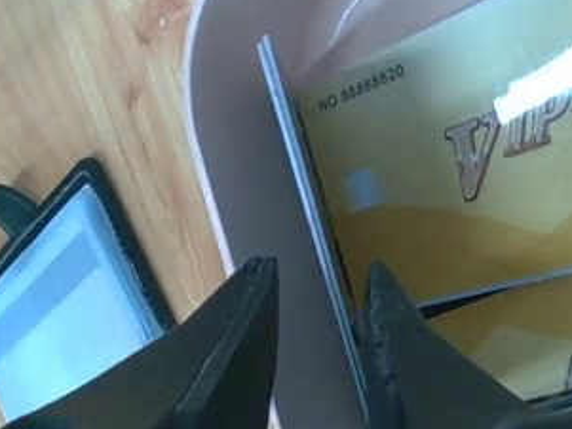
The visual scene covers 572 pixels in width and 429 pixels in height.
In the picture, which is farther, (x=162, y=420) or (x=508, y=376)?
(x=508, y=376)

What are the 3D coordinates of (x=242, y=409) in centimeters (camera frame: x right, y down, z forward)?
(-0.5, 2.2, 9.6)

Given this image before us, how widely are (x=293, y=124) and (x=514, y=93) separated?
0.164ft

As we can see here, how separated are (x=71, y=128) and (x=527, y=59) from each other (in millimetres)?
176

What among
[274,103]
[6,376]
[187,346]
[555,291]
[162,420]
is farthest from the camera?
[6,376]

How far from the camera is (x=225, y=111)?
0.18 metres

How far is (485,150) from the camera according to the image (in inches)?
6.25

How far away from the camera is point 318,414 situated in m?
0.17

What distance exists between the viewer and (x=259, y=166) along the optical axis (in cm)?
18.0

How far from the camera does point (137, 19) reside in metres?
0.25

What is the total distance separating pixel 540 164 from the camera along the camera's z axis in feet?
0.50

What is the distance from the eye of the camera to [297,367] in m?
0.17

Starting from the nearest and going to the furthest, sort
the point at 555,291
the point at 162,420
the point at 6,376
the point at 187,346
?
the point at 162,420
the point at 187,346
the point at 555,291
the point at 6,376

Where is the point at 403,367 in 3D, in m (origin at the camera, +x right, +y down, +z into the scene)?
(0.013, 0.017, 0.092)

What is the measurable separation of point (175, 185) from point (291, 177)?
0.239 ft

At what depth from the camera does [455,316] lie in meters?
0.17

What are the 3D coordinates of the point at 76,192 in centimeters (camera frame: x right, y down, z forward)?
(-6.7, -0.7, 27.0)

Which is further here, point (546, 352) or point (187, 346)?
point (546, 352)

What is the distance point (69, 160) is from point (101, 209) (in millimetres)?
30

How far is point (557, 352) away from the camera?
0.514 ft

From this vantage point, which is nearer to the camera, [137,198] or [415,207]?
[415,207]

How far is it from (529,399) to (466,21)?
76 mm
